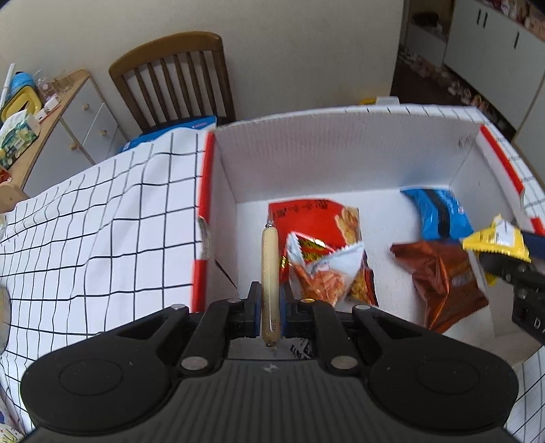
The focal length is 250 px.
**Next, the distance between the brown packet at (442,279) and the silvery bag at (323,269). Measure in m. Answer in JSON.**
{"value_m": 0.105}

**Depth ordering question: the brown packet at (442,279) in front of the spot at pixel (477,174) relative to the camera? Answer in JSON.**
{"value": true}

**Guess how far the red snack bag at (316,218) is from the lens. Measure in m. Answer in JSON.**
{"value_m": 0.207}

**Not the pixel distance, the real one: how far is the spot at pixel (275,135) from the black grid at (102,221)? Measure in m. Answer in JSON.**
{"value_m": 0.260}

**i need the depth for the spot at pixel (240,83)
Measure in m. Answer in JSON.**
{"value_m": 0.910}

